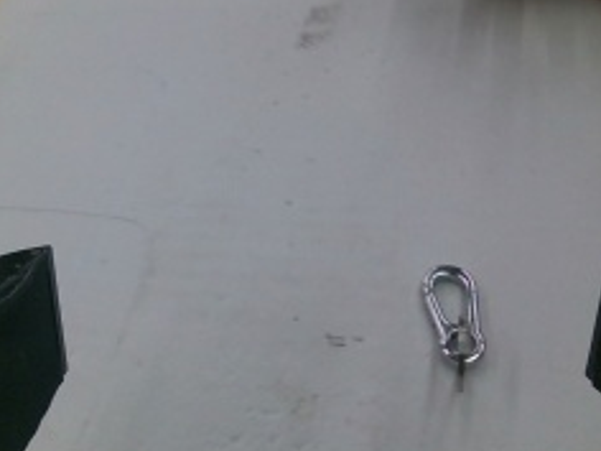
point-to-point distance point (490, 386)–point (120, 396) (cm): 15.8
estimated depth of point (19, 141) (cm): 36.0
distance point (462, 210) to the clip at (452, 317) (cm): 6.3
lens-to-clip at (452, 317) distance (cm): 25.0
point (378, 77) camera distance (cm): 36.2
